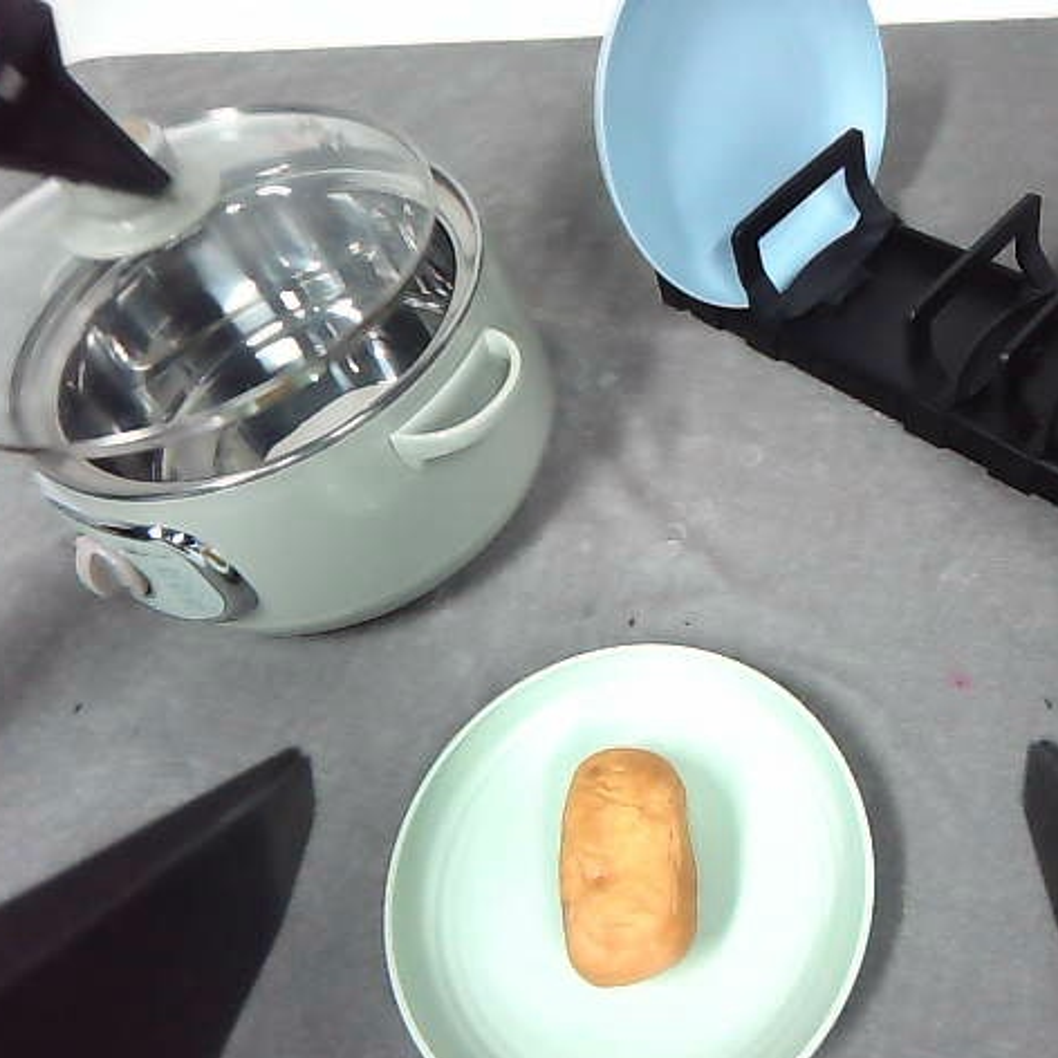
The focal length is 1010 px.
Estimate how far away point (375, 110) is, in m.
0.830
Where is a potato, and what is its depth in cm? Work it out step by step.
Pixel: (628, 857)
Endpoints: (628, 749), (628, 982)
Apparent span = 982 - 749 = 233 px
True span ≈ 8.7 cm
Depth = focal length × true span / apparent span = 1010 × 8.7 / 233 = 37.7 cm
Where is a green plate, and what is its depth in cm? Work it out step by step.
Pixel: (494, 998)
Endpoints: (391, 860), (870, 860)
Apparent span = 870 - 391 = 479 px
True span ≈ 19.8 cm
Depth = focal length × true span / apparent span = 1010 × 19.8 / 479 = 41.7 cm
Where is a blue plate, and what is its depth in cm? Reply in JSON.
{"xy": [722, 95], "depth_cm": 56.1}
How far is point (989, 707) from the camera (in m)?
0.445
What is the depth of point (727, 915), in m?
0.408
